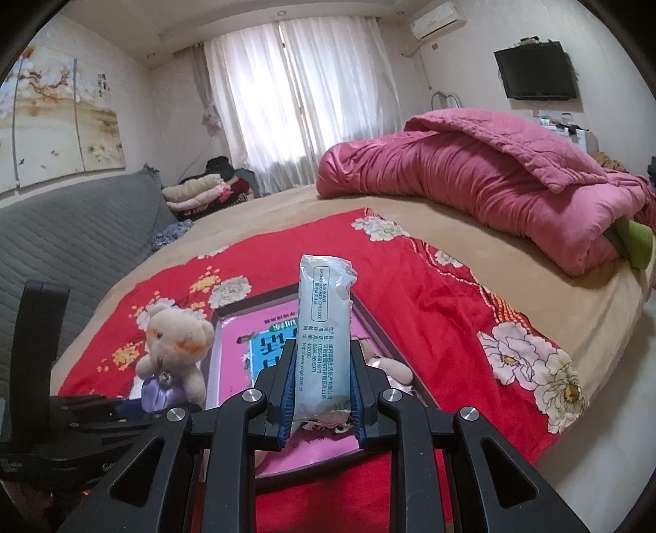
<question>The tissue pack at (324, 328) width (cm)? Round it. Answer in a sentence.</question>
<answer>For the tissue pack at (324, 328), the width is 2 centimetres.</answer>
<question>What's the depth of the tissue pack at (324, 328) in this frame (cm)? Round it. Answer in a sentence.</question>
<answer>The camera depth at the tissue pack at (324, 328) is 11 centimetres.</answer>
